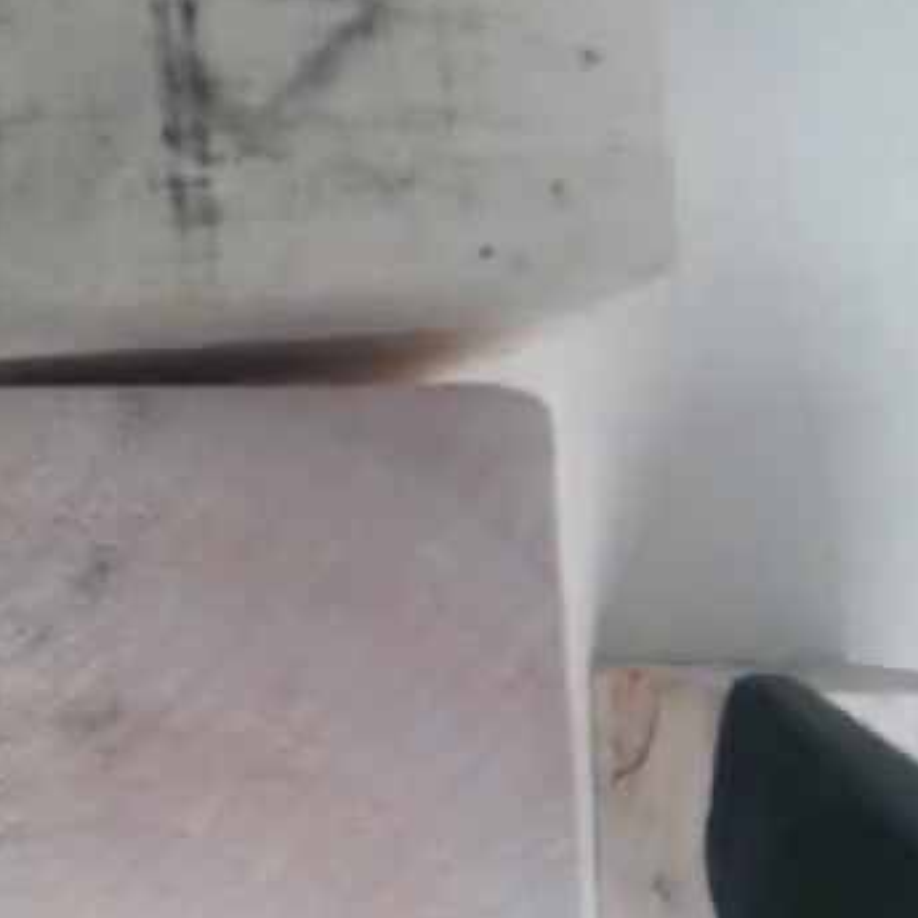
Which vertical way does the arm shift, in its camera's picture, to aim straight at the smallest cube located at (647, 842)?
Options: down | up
down
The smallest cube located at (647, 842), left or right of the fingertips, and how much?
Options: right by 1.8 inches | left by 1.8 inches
right by 1.8 inches
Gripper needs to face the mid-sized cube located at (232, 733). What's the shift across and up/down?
left by 0.1 inches, up by 0.3 inches
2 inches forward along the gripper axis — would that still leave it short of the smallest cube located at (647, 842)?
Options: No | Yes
No
